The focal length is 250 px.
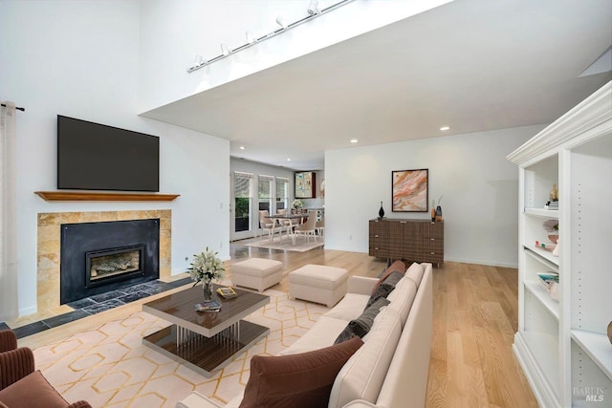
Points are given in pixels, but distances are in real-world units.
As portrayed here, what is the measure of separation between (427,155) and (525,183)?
131 inches

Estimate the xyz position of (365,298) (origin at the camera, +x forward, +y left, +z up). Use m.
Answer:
(2.30, -0.56, -0.88)

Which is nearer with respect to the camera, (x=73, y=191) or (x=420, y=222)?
(x=73, y=191)

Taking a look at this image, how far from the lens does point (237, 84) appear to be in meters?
2.79

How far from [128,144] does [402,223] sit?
15.7 feet

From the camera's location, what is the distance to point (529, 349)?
1874mm

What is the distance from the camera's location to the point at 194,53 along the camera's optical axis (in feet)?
10.3

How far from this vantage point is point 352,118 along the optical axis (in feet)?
13.1

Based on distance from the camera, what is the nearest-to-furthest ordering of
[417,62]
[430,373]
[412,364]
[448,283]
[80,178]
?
[412,364]
[430,373]
[417,62]
[80,178]
[448,283]

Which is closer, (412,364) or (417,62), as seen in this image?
(412,364)

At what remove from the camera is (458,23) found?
72.9 inches

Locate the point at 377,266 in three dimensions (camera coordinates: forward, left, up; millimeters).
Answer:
(4766, -1369, -1194)

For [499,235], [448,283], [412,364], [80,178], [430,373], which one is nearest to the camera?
[412,364]

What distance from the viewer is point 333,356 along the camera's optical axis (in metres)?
0.88

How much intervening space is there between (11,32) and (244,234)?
6535 mm

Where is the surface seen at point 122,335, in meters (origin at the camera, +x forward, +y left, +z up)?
(2.36, 1.74, -1.26)

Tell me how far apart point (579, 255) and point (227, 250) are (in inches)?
205

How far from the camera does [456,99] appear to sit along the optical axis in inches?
128

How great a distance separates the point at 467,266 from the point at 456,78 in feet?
11.6

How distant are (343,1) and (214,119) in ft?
9.02

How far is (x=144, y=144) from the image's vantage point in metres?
3.81

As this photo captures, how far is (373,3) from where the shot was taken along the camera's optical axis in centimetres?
190

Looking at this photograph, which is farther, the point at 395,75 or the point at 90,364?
the point at 395,75
